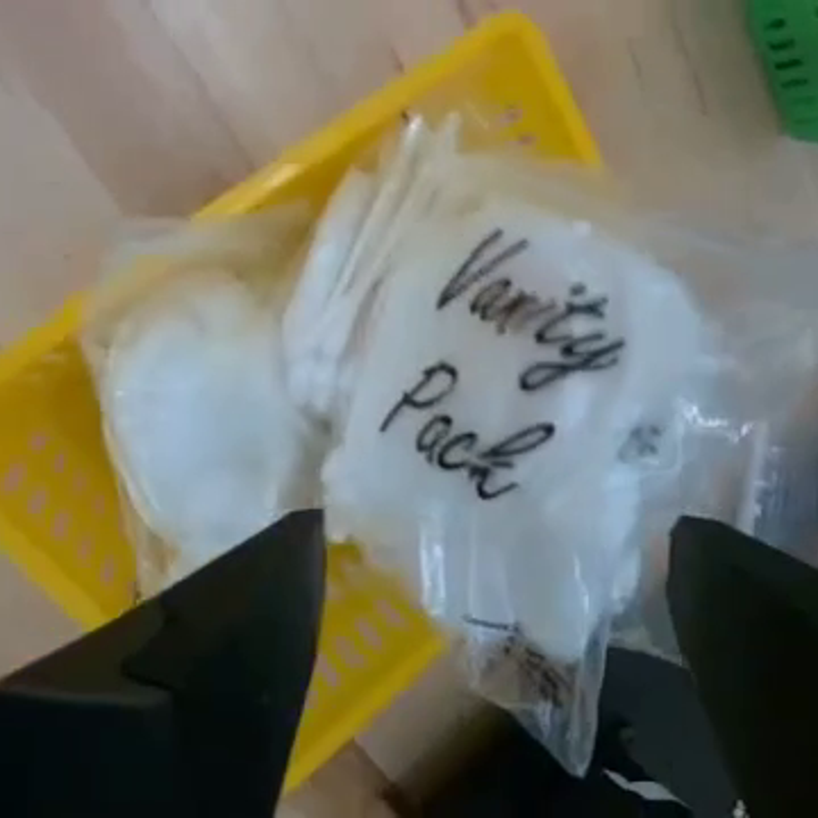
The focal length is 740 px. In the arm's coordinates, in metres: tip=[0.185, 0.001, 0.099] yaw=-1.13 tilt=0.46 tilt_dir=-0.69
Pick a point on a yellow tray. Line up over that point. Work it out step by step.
Yellow tray: at (7, 444)
Where the gripper would land: (429, 492)
Error right in the picture: about -0.070 m
Error up in the picture: about 0.007 m
Picture right, in the arm's axes = (cos(yaw), sin(yaw)) = (cos(-1.13), sin(-1.13)) = (0.427, -0.904)
Picture up, in the arm's axes = (-sin(yaw), cos(yaw)) = (0.904, 0.427)
Move = error right * picture right + error up * picture up = -0.070 * (0.427, -0.904) + 0.007 * (0.904, 0.427) = (-0.024, 0.066) m
New position = tip + move = (0.185, 0.001) + (-0.024, 0.066) = (0.161, 0.067) m
Distance to move = sqrt((-0.024)^2 + 0.066^2) = 0.070 m
Already lined up (within 0.02 m)? 0.070 >= 0.02, so no
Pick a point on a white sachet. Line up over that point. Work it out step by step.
White sachet: at (507, 398)
Where the gripper would land: (429, 492)
Error right in the picture: about 0.012 m
Error up in the picture: about 0.018 m
Picture right, in the arm's axes = (cos(yaw), sin(yaw)) = (cos(-1.13), sin(-1.13)) = (0.427, -0.904)
Picture up, in the arm's axes = (-sin(yaw), cos(yaw)) = (0.904, 0.427)
Move = error right * picture right + error up * picture up = 0.012 * (0.427, -0.904) + 0.018 * (0.904, 0.427) = (0.021, -0.003) m
New position = tip + move = (0.185, 0.001) + (0.021, -0.003) = (0.206, -0.002) m
Distance to move = sqrt(0.021^2 + (-0.003)^2) = 0.021 m
Already lined up (within 0.02 m)? 0.021 >= 0.02, so no
